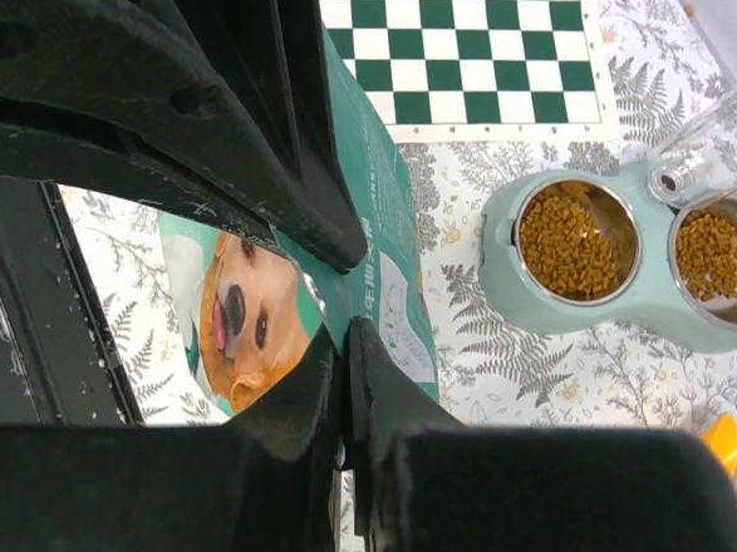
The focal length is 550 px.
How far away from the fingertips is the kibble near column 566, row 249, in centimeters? Approx. 41.1 centimeters.
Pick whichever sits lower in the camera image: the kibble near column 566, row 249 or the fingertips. The fingertips.
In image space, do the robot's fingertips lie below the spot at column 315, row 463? No.
